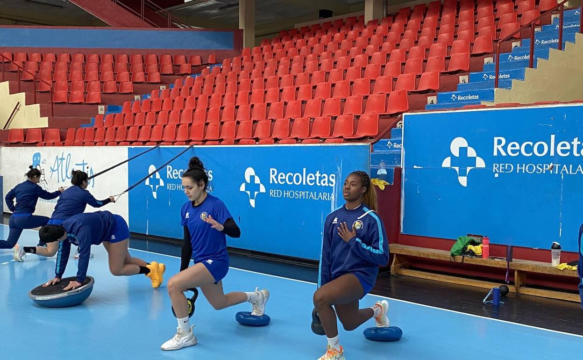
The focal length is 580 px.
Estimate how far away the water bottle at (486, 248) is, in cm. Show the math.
Edges: (486, 236), (485, 258)
True size ≈ 28.5 cm
Apparent size = √((486 - 485)² + (258 - 236)²) = 22 px
Distance = focal length · true size / apparent size = 580 · 28.5 / 22 = 751.4 cm
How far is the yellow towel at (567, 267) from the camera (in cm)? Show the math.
Edges: (555, 266), (577, 266)
True size ≈ 25.1 cm
Apparent size = 577 - 555 = 22 px
Distance = focal length · true size / apparent size = 580 · 25.1 / 22 = 661.7 cm
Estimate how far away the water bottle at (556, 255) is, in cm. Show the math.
Edges: (555, 241), (555, 266)
True size ≈ 29.3 cm
Apparent size = 266 - 241 = 25 px
Distance = focal length · true size / apparent size = 580 · 29.3 / 25 = 679.8 cm
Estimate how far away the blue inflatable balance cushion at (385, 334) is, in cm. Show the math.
Edges: (363, 334), (402, 334)
True size ≈ 35.6 cm
Apparent size = 402 - 363 = 39 px
Distance = focal length · true size / apparent size = 580 · 35.6 / 39 = 529.4 cm
